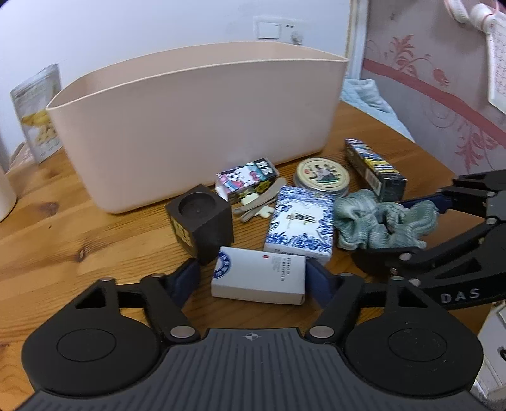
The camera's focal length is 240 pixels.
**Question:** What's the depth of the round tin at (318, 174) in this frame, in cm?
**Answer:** 21.5 centimeters

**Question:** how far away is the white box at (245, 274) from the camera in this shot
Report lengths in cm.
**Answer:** 14.4 centimeters

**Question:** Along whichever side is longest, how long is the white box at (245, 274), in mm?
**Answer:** 57 millimeters

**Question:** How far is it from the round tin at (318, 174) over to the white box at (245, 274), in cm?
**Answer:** 12.2 centimeters

